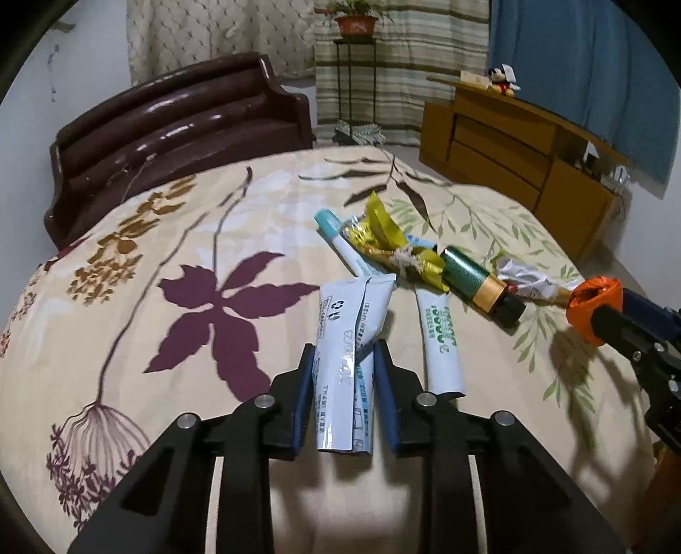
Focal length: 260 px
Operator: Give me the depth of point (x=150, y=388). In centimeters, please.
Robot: 12.1
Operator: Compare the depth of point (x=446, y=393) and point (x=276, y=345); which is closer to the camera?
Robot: point (x=446, y=393)
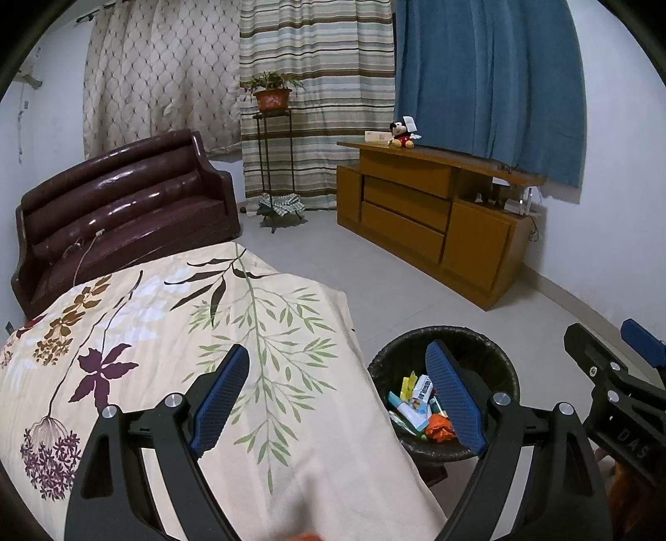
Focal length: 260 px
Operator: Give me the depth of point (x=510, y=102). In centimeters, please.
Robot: 95.6
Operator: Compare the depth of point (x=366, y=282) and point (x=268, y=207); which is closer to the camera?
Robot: point (x=366, y=282)
